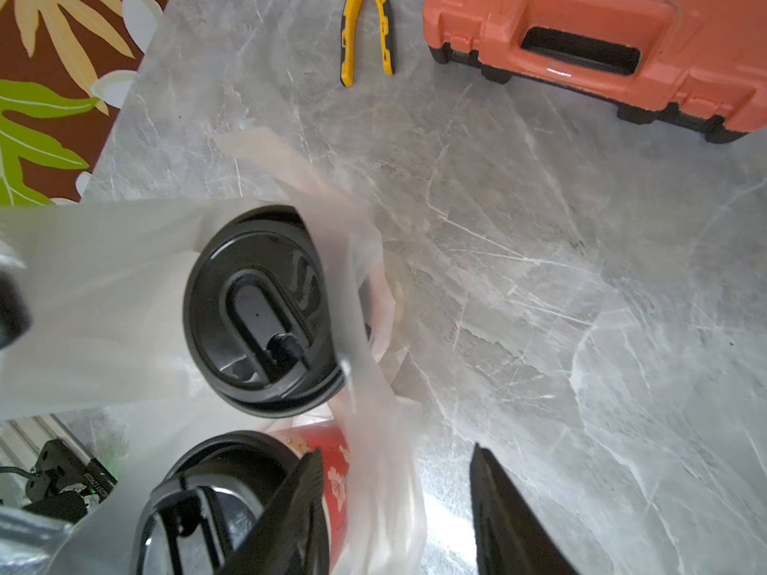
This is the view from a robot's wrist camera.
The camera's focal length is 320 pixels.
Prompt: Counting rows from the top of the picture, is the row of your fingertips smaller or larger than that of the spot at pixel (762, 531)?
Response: Smaller.

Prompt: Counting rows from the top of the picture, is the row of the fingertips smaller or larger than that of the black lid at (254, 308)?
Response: Larger.

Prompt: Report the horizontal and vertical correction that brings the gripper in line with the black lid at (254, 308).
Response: Left: 5.6 cm, up: 2.1 cm.

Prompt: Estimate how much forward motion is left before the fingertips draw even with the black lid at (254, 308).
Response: Approximately 5.3 cm.

